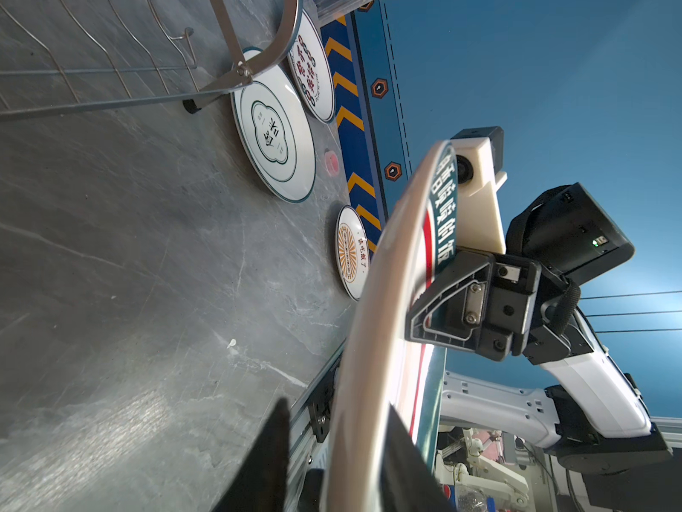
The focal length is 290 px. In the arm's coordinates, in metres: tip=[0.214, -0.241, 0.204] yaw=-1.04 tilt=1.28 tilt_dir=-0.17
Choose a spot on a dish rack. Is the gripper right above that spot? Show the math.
Dish rack: pixel (121, 47)
Spot straight below the gripper: (31, 396)
Gap right in the image ≈ -0.013 m, ignoring height (the point only appears right of the landing spot because of the viewpoint)
Gap up in the image ≈ 0.251 m
Image right, in the arm's axes = (cos(yaw), sin(yaw)) = (cos(-1.04), sin(-1.04)) = (0.506, -0.862)
Image up, in the arm's axes = (-sin(yaw), cos(yaw)) = (0.862, 0.506)
Move = gap right × image right + gap up × image up = -0.013 × (0.506, -0.862) + 0.251 × (0.862, 0.506) = (0.210, 0.138) m
Goal = tip + move = (0.214, -0.241) + (0.210, 0.138) = (0.424, -0.103) m
Distance to move = √(0.210² + 0.138²) = 0.251 m
Lined up (within 0.02 m)? 0.251 ≥ 0.02, so no
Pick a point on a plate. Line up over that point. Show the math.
Plate: pixel (269, 114)
Spot straight below the gripper: (31, 396)
Gap right in the image ≈ 0.170 m
Gap up in the image ≈ 0.342 m
Image right, in the arm's axes = (cos(yaw), sin(yaw)) = (cos(-1.04), sin(-1.04)) = (0.506, -0.862)
Image up, in the arm's axes = (-sin(yaw), cos(yaw)) = (0.862, 0.506)
Move = gap right × image right + gap up × image up = 0.170 × (0.506, -0.862) + 0.342 × (0.862, 0.506) = (0.381, 0.027) m
Goal = tip + move = (0.214, -0.241) + (0.381, 0.027) = (0.595, -0.214) m
Distance to move = √(0.381² + 0.027²) = 0.382 m
Already lined up (within 0.02 m)? 0.382 ≥ 0.02, so no
